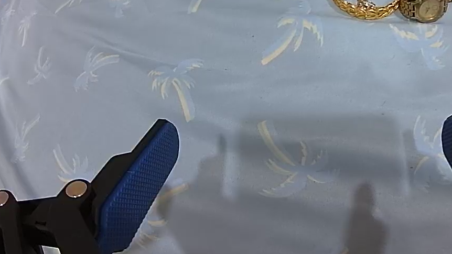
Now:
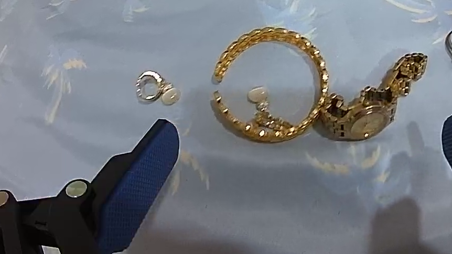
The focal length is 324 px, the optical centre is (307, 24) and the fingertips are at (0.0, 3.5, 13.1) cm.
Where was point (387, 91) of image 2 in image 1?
out of view
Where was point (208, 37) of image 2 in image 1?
out of view
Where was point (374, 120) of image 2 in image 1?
[434, 6]
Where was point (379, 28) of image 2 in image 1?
out of view
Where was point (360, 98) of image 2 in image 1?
out of view
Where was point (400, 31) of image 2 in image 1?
out of view
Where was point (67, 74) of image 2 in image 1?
out of view
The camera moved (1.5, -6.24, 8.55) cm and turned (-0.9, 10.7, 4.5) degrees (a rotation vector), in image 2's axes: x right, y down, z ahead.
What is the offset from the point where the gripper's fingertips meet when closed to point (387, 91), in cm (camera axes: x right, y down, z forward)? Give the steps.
In image 1: out of view, so can't triangulate
Estimated depth: about 14.2 cm
Right of the camera: about 3.6 cm
Down from the camera: about 3.1 cm
Offset = (right, down, depth) - fingertips = (3.6, 3.1, 14.2) - (0.0, 3.5, 13.1) = (3.6, -0.4, 1.1) cm
Between the fingers? maybe
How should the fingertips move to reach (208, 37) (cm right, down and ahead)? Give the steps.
In image 1: out of view, so can't triangulate
Estimated depth: about 17.3 cm
Right of the camera: about -5.5 cm
Down from the camera: about 0.8 cm
Offset = (right, down, depth) - fingertips = (-5.5, 0.8, 17.3) - (0.0, 3.5, 13.1) = (-5.5, -2.7, 4.2) cm
Between the fingers? no
